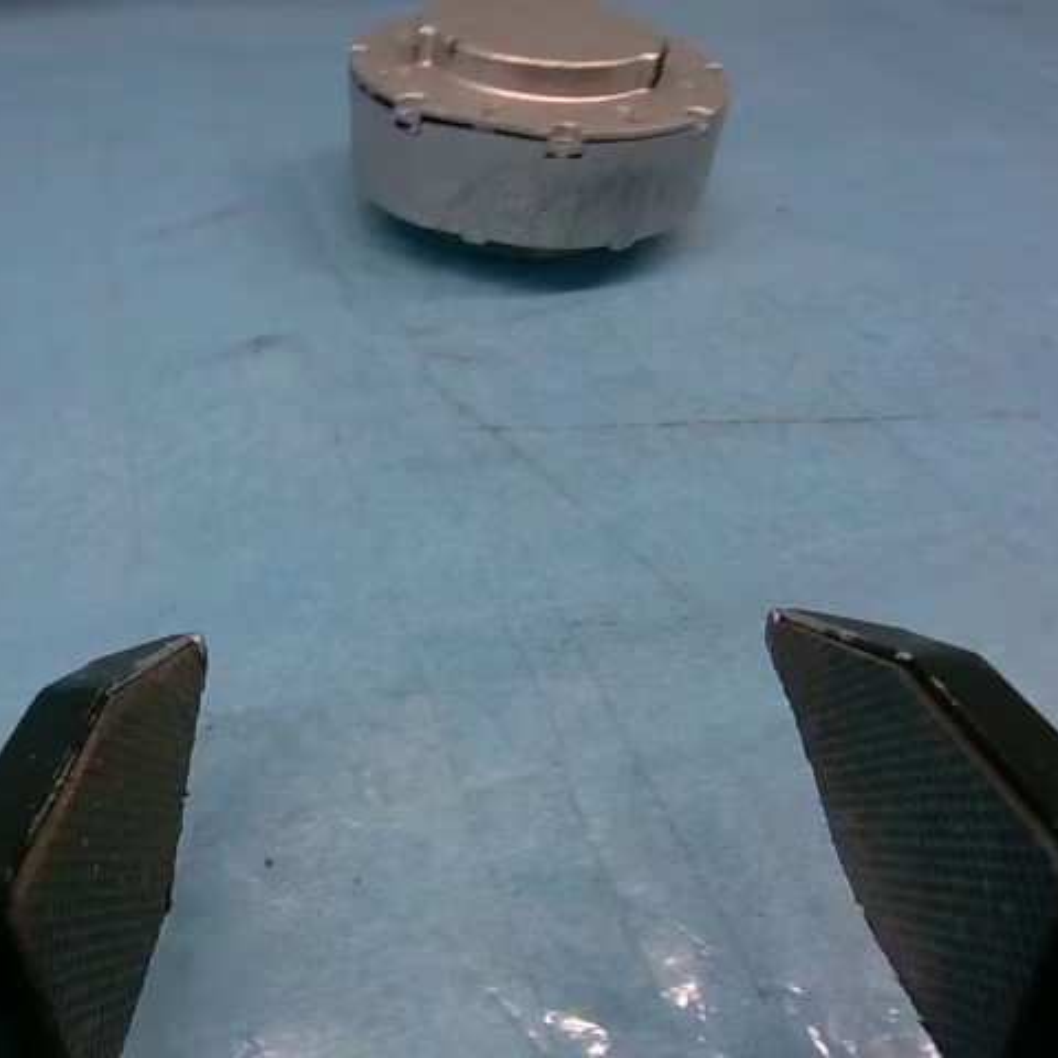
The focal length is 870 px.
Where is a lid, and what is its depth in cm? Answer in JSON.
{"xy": [545, 51], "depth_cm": 20.1}
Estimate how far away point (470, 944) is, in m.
0.120
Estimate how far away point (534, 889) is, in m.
0.125
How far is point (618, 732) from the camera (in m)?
0.140
